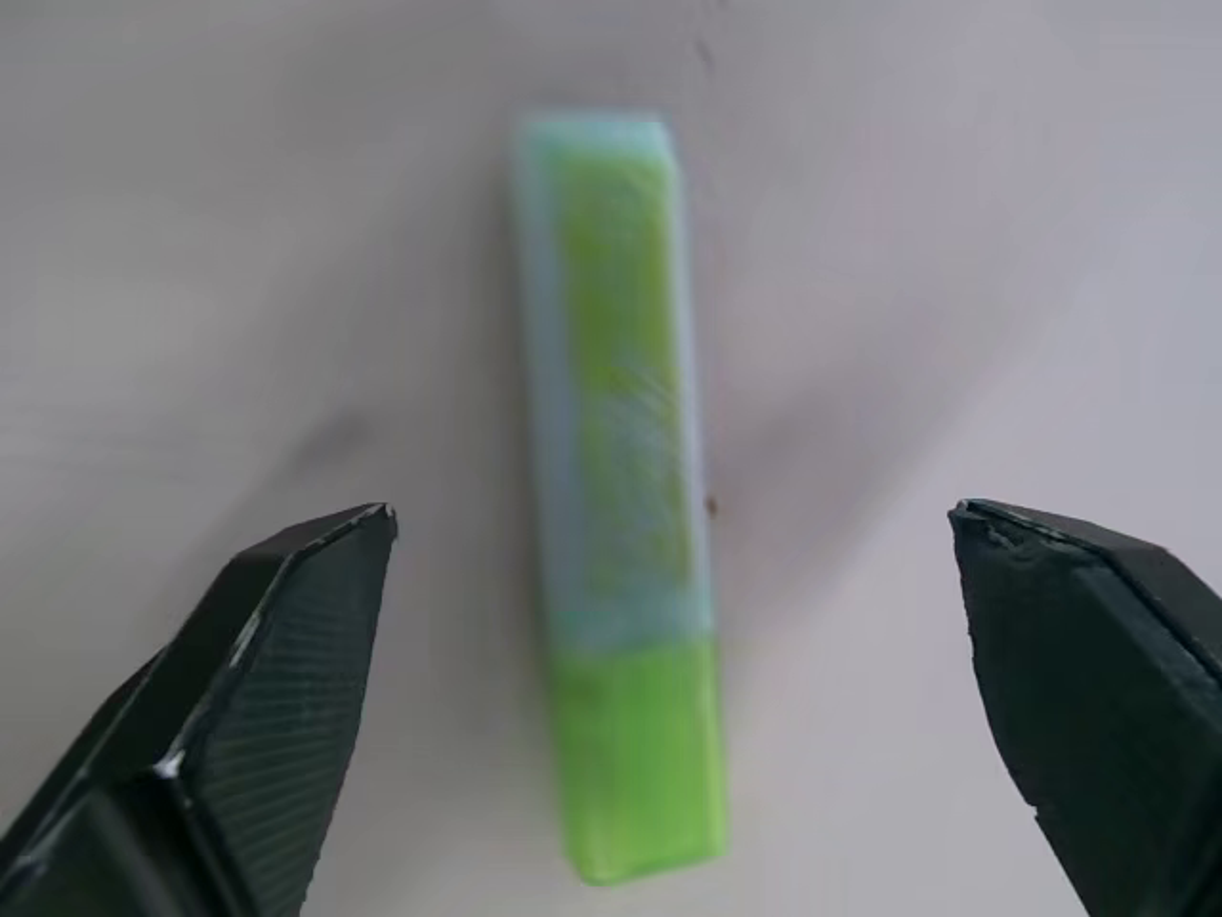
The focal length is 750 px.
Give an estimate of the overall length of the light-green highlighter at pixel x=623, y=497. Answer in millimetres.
108 millimetres
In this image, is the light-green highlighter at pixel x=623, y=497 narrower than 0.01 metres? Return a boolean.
False
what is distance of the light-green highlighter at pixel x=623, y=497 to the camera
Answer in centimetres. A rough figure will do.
10 centimetres
